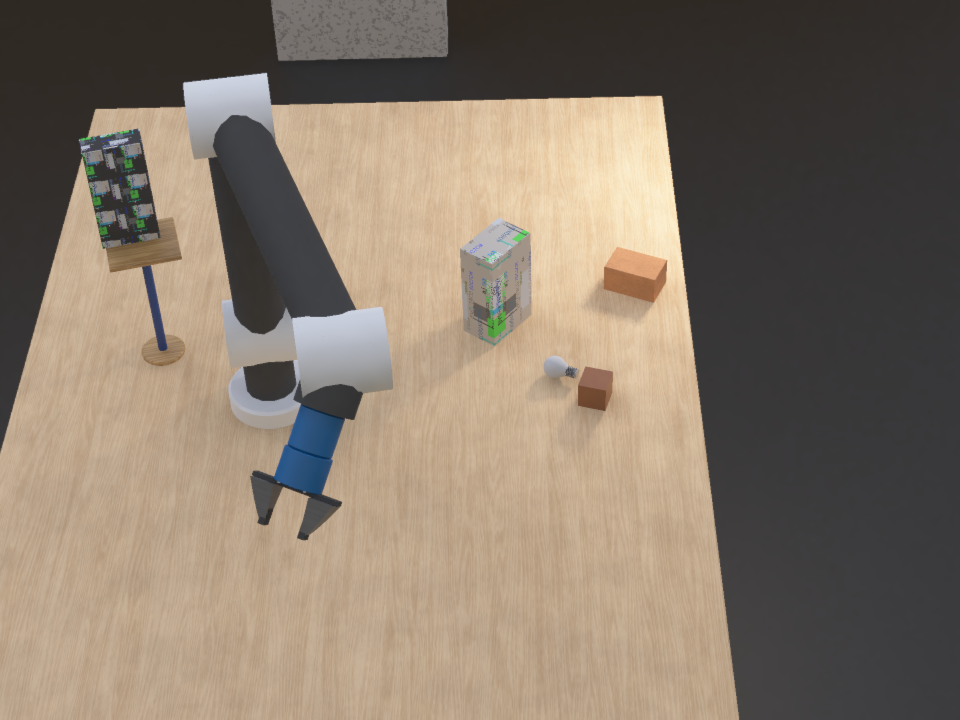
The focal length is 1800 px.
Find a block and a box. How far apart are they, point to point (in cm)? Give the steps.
Block: pixel (595, 388), depth ≈ 268.1 cm
Box: pixel (496, 281), depth ≈ 273.8 cm
Offset in the image plane ≈ 21.8 cm
Depth offset = 273.8 - 268.1 = 5.7 cm
Straight-line distance = sqrt(offset in the image plane^2 + depth offset^2) = sqrt(21.8^2 + 5.7^2) = 22.5 cm
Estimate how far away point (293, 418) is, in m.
2.695
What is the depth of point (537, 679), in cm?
234.6
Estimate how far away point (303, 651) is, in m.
2.391
